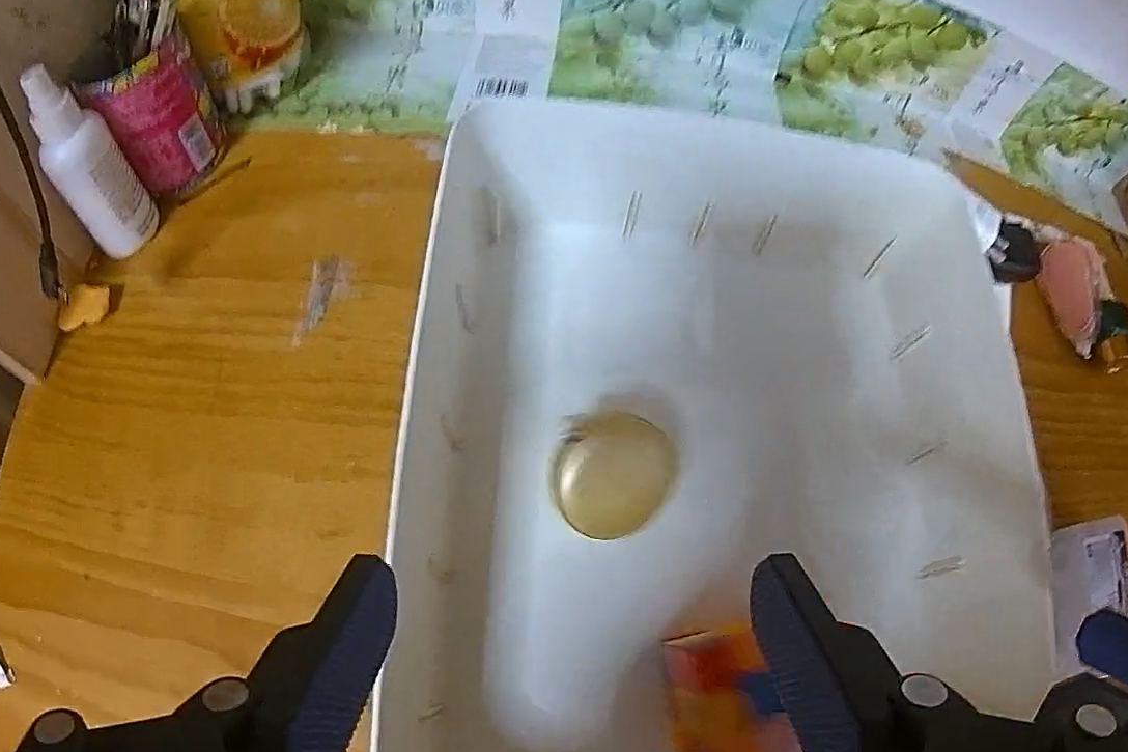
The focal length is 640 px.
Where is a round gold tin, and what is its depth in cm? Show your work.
Pixel: (615, 474)
Endpoints: (580, 535), (642, 417)
Size in pixels = √((642 - 580)² + (535 - 417)²) = 133 px
Actual size ≈ 5.7 cm
Depth = focal length · actual size / size in pixels = 640 · 5.7 / 133 = 27.4 cm
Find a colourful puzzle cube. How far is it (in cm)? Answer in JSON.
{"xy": [716, 711], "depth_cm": 19.1}
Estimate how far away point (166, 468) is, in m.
0.26
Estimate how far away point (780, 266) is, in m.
0.33
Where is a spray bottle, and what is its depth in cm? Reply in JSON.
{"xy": [94, 176], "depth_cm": 25.1}
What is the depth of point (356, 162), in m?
0.34
